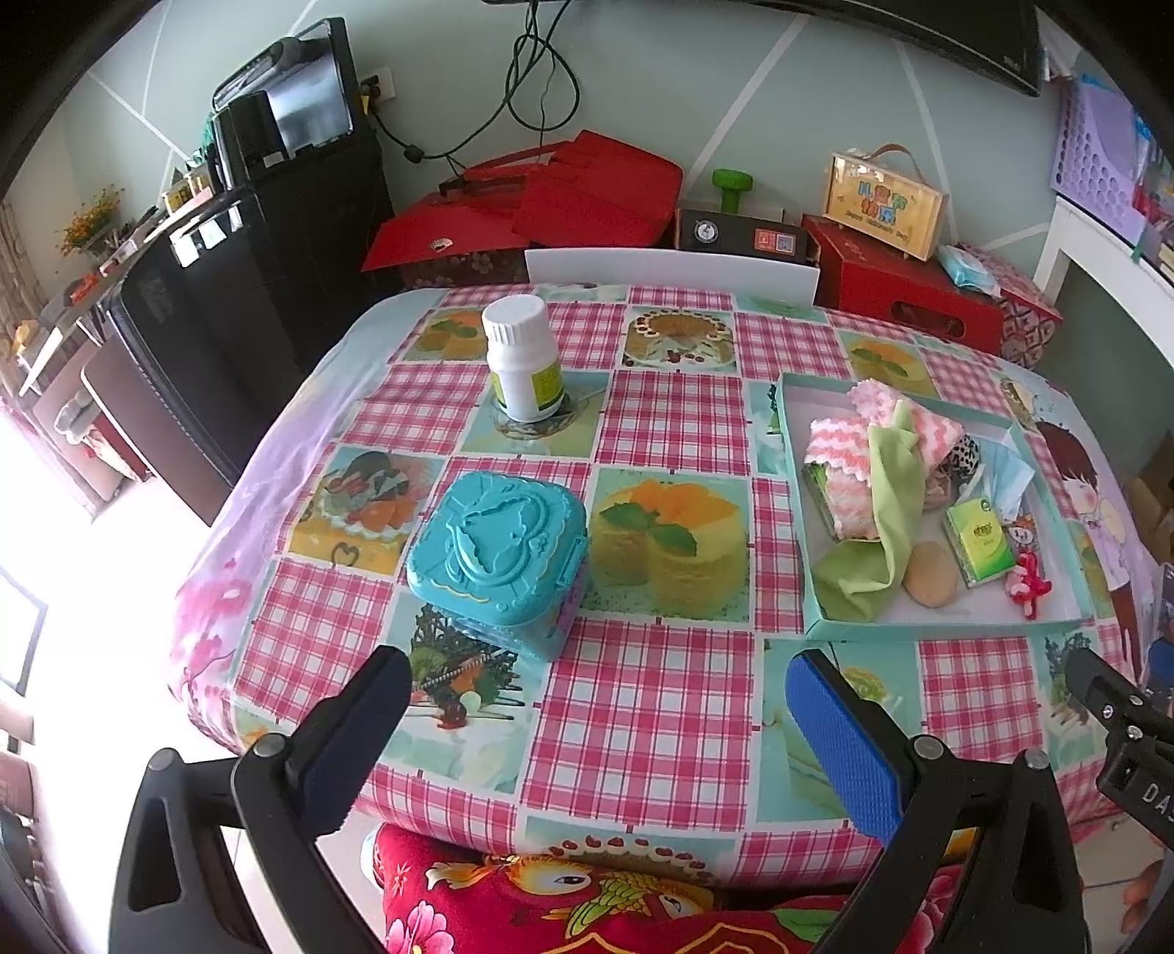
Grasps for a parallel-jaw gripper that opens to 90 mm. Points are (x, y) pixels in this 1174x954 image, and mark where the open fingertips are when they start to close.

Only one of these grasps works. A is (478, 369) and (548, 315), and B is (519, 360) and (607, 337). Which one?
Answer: A

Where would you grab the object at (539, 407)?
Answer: [[478, 353], [564, 332]]

